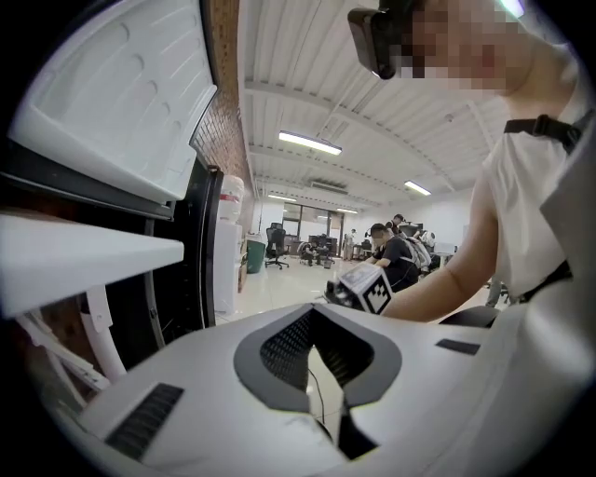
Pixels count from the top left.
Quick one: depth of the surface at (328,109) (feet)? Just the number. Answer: 5.4
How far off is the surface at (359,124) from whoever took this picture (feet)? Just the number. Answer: 5.9
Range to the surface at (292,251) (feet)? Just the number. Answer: 13.2
